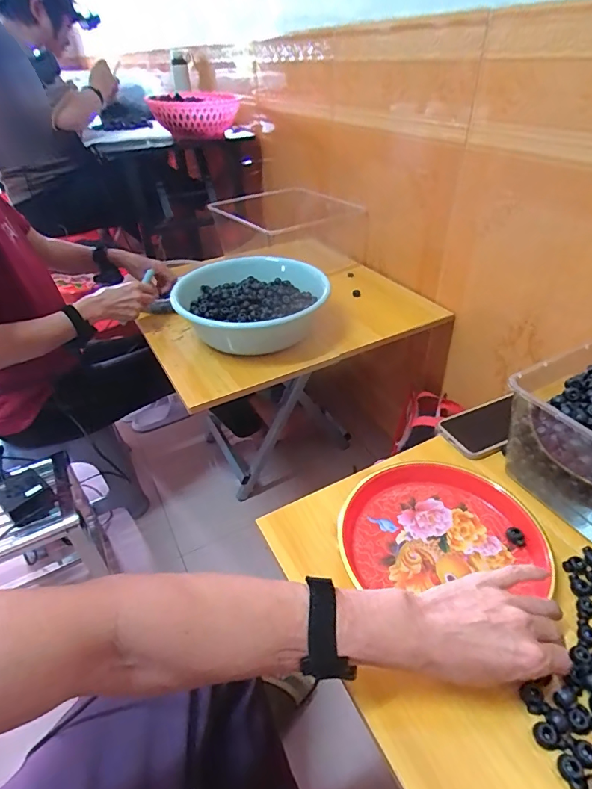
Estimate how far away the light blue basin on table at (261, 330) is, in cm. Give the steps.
Edge pixels: (170, 294), (330, 294)
Physical size ~ 31.6 cm
Size in pixels = 330 - 170 = 160 px
Focal length ~ 440 px
Depth = focal length * physical size / size in pixels = 440 * 31.6 / 160 = 86.9 cm
